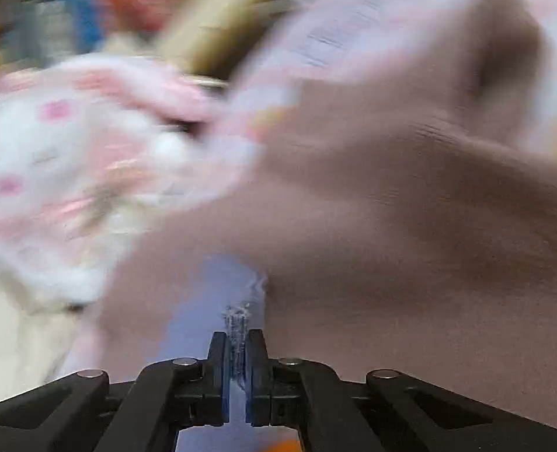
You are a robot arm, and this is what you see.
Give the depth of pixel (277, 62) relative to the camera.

35.7 centimeters.

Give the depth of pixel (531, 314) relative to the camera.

10.9 centimeters.

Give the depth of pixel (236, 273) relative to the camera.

17.9 centimeters.

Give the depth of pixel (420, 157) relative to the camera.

12.8 centimeters.

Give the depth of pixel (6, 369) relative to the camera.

29.0 centimeters.

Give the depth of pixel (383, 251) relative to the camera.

13.9 centimeters.

